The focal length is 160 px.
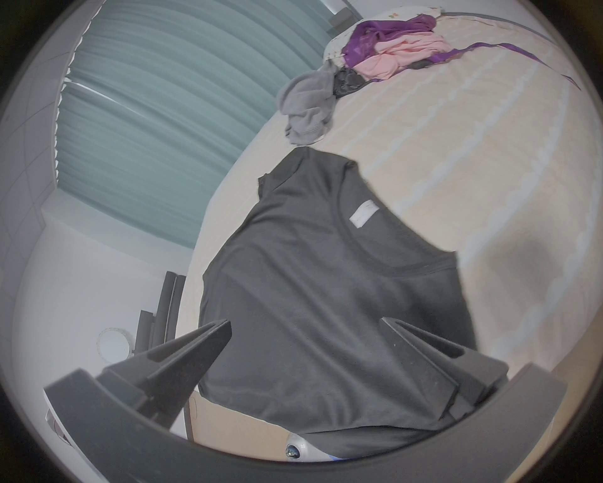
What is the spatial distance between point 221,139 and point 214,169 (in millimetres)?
334

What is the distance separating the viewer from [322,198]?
0.786 ft

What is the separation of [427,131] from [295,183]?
233 millimetres

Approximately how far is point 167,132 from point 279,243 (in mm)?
1779

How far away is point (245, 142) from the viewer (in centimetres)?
136.5

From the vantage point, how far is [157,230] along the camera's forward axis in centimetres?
188.8

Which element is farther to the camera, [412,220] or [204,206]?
[204,206]

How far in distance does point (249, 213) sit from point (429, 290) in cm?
38.3

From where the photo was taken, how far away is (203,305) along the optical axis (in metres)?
0.460

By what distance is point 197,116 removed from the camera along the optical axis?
106.1 cm

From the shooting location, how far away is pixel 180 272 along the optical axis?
2.106 metres

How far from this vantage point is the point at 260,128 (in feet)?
4.235

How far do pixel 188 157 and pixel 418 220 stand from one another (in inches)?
75.14

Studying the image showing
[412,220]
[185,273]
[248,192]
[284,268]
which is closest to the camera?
[412,220]

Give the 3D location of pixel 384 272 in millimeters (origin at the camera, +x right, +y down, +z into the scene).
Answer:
(79, 29, 142)

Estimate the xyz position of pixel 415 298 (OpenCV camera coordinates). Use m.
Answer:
(0.094, 0.047, 0.113)

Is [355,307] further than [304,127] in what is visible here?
No

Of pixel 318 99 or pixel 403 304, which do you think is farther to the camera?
pixel 318 99

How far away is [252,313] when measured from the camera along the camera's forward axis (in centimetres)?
25.8

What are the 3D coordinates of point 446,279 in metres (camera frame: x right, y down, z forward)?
(0.114, 0.030, 0.100)

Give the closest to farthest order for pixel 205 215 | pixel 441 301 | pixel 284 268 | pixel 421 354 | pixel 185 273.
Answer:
1. pixel 421 354
2. pixel 441 301
3. pixel 284 268
4. pixel 205 215
5. pixel 185 273

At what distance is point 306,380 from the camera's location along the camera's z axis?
0.143 m

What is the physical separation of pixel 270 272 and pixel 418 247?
21.3 cm
